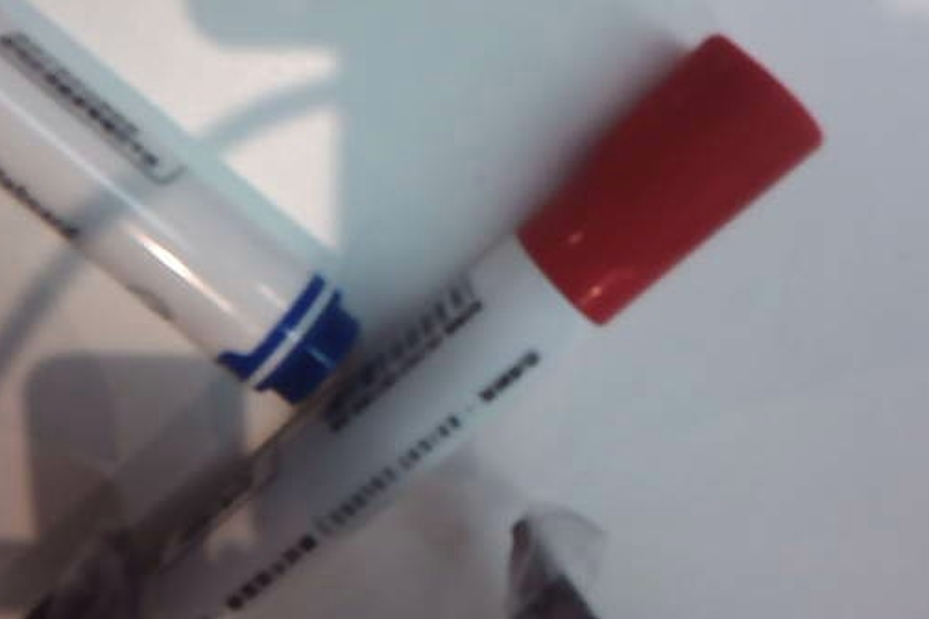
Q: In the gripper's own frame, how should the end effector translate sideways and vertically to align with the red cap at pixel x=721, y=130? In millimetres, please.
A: 42 mm to the right, then 42 mm up
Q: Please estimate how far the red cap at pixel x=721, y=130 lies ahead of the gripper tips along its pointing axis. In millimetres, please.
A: 19 mm
